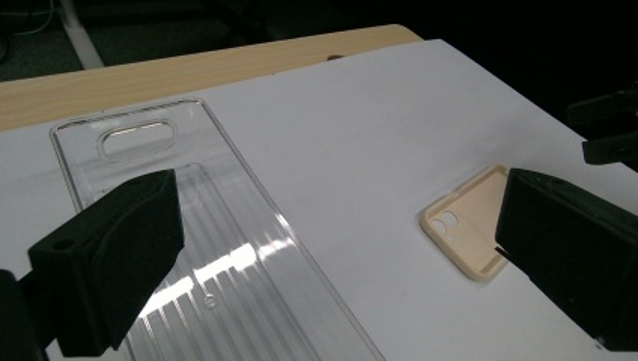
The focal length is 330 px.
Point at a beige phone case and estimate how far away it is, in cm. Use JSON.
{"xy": [459, 220], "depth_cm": 34.1}
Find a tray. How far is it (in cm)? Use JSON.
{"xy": [247, 304], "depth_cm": 23.5}
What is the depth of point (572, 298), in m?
0.070
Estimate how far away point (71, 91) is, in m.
0.347
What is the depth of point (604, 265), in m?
0.064
